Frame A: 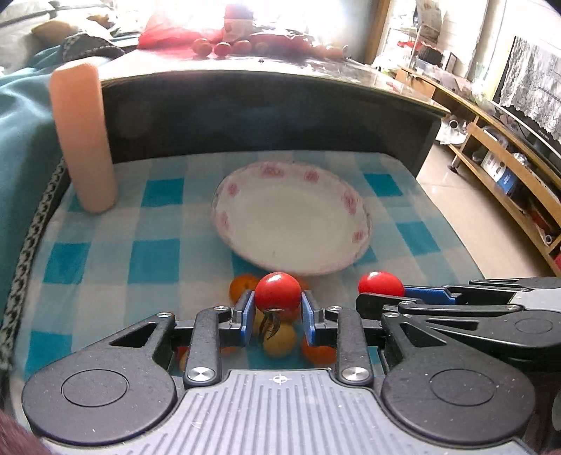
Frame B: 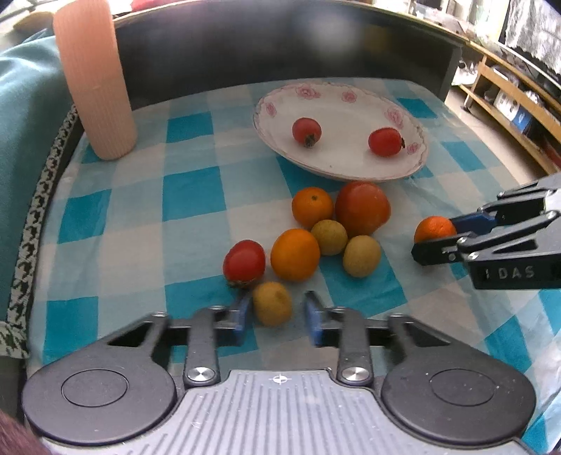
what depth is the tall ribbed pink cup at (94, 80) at about 16.2 centimetres
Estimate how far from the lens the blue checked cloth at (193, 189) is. about 22.2 centimetres
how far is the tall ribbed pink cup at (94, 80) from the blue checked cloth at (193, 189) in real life about 15.0 centimetres
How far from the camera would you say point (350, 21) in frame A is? about 198.3 centimetres
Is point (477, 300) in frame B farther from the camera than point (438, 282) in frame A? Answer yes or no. no
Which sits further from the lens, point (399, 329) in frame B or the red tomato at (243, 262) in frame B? the red tomato at (243, 262) in frame B
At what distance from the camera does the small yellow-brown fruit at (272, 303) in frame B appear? about 14.6 centimetres
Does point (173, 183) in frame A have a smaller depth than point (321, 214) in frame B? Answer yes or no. no
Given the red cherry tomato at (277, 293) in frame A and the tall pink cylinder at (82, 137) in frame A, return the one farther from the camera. the tall pink cylinder
